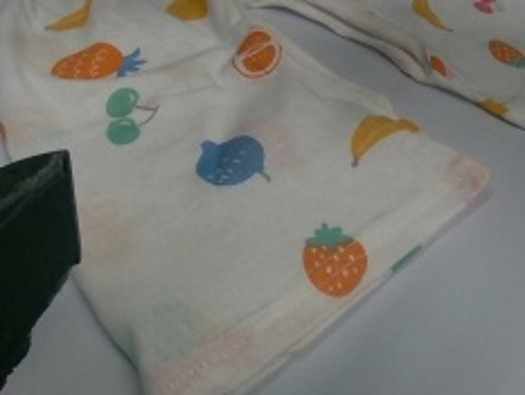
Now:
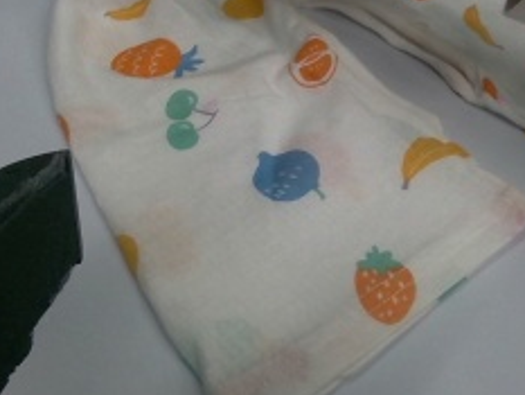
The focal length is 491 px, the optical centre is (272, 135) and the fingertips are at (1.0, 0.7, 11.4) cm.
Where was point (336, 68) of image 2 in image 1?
[281, 57]
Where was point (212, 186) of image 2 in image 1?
[153, 176]
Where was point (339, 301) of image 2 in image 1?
[286, 278]
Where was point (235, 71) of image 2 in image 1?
[178, 67]
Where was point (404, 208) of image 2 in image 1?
[354, 184]
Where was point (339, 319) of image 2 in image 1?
[285, 296]
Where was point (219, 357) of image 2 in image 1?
[156, 342]
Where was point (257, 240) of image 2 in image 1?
[200, 225]
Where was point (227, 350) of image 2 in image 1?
[165, 334]
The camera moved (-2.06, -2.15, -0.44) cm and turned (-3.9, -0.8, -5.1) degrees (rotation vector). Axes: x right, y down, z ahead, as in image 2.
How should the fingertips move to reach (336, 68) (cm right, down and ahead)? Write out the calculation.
Same point in image 1: (281, 57)
Lens distortion: small
Without the rotation = (281, 57) rotated by (3.9, 0.8, 5.1) degrees = (297, 24)
Parallax in y = 24 - 68 = -44 px
Pixels from centre = 24 - 135 = -111 px
Depth = (focal length * move down - pixels from centre * move ahead) / parallax = (491 * (-2.15) - (-111) * (-0.44)) / (-44) = (-1055.65 - 48.84) / (-44) = -1104.49 / (-44) = 25.1 cm
Right of the camera = (x - centre x) * depth / focal length = (336 - 272) * 25.1 / 491 = 3.3 cm
Down from the camera = (y - centre y) * depth / focal length = (68 - 135) * 25.1 / 491 = -3.4 cm
Offset = (right, down, depth) - fingertips = (3.3, -3.4, 25.1) - (1.0, 0.7, 11.4) = (2.3, -4.1, 13.7) cm
Would the fingertips close on that exact spot? no
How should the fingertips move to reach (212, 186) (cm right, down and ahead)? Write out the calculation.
Same point in image 1: (153, 176)
Lens distortion: small
Without the rotation = (153, 176) rotated by (3.9, 0.8, 5.1) degrees = (159, 132)
Parallax in y = 132 - 186 = -54 px
Pixels from centre = 132 - 135 = -3 px
Depth = (focal length * move down - pixels from centre * move ahead) / parallax = (491 * (-2.15) - (-3) * (-0.44)) / (-54) = (-1055.65 - 1.32) / (-54) = -1056.97 / (-54) = 19.6 cm
Right of the camera = (x - centre x) * depth / focal length = (212 - 272) * 19.6 / 491 = -2.4 cm
Down from the camera = (y - centre y) * depth / focal length = (186 - 135) * 19.6 / 491 = 2.0 cm
Offset = (right, down, depth) - fingertips = (-2.4, 2.0, 19.6) - (1.0, 0.7, 11.4) = (-3.4, 1.3, 8.2) cm
Would the fingertips close on that exact spot? no
